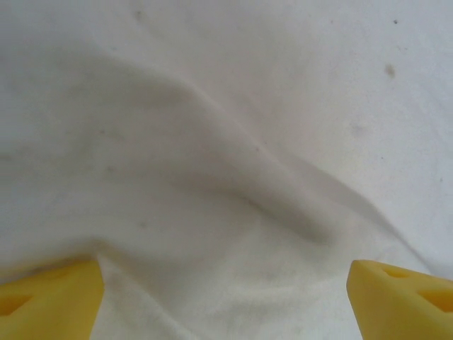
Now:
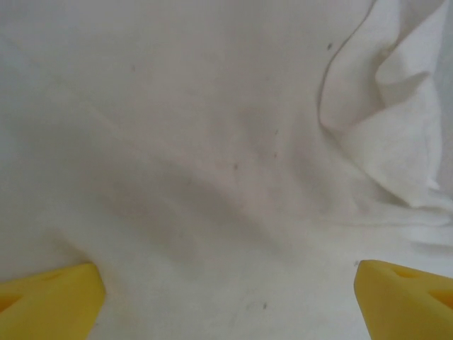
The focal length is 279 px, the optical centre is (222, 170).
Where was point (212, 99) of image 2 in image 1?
out of view
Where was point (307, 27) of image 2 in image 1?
out of view
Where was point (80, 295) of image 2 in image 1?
on the gripper
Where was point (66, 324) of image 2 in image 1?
on the gripper
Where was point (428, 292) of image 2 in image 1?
on the gripper
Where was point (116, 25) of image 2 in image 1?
out of view
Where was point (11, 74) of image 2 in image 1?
out of view
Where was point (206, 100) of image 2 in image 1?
out of view
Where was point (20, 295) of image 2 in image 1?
on the gripper
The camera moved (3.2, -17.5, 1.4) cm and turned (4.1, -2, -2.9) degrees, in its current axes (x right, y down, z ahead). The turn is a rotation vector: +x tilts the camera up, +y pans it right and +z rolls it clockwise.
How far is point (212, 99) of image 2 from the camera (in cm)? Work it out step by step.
In image 1: out of view, so can't triangulate
Depth ≈ 10.7 cm
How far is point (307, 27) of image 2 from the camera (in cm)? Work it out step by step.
In image 1: out of view, so can't triangulate
Depth ≈ 12.3 cm
